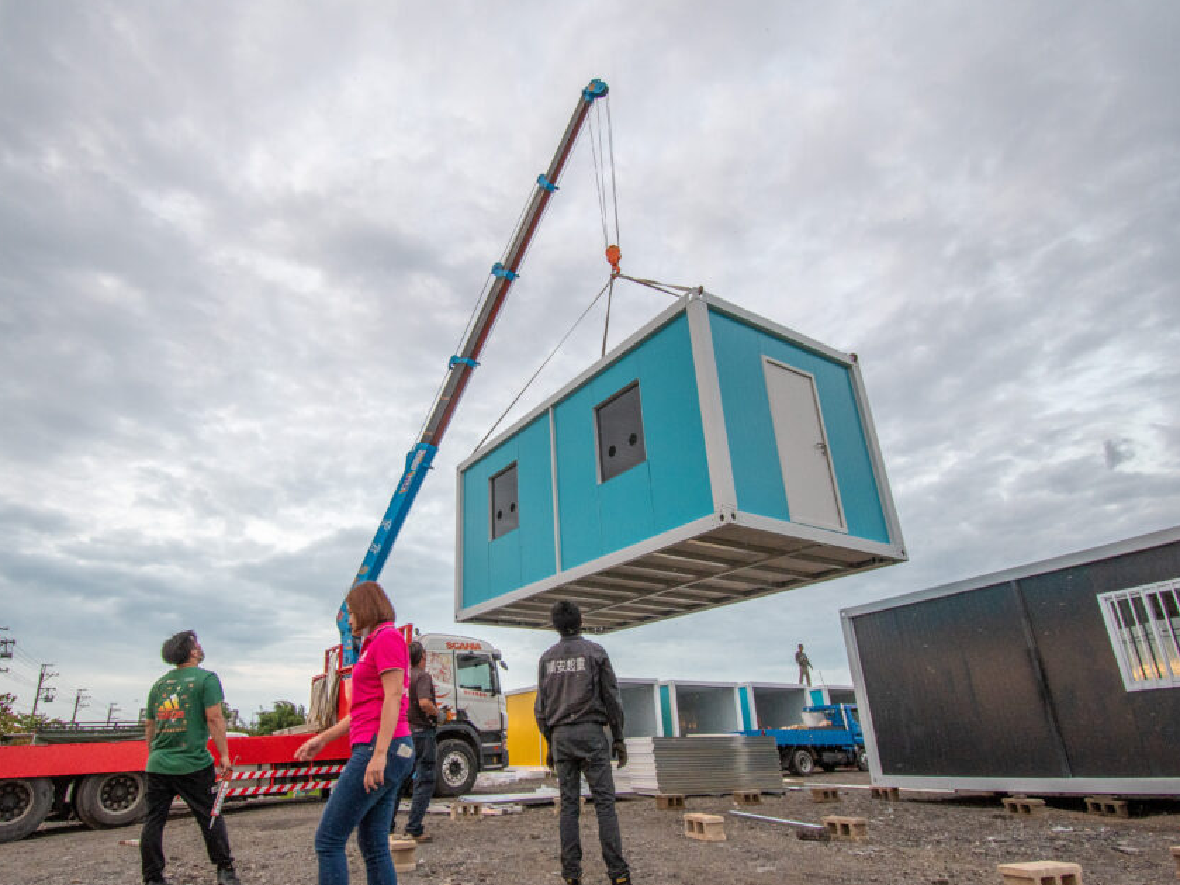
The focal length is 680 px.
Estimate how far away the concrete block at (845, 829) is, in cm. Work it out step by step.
Edges: (824, 825), (867, 828)
Real span ≈ 37.8 cm
Span in the image = √((867 − 824)² + (828 − 825)²) = 43 px
Depth = focal length × real span ÷ span in the image = 680 × 37.8 ÷ 43 = 597.8 cm
